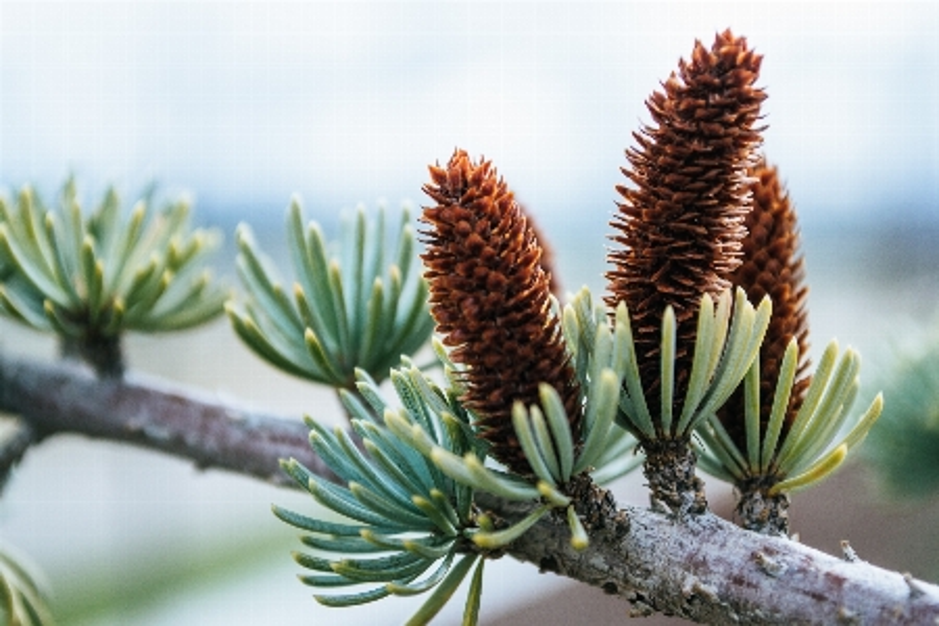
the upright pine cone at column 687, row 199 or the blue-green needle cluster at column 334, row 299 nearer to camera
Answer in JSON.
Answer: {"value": "upright pine cone"}
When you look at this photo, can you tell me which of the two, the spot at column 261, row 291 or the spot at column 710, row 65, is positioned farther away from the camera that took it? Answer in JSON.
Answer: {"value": "spot at column 261, row 291"}
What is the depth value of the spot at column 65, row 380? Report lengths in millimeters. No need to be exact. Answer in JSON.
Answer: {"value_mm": 237}
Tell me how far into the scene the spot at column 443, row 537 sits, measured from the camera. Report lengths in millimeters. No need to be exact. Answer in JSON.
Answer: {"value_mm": 172}
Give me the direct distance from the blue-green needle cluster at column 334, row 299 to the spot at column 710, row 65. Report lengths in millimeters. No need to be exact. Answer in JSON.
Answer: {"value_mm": 72}
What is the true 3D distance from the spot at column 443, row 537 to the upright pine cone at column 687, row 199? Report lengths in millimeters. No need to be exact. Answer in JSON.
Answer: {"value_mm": 49}
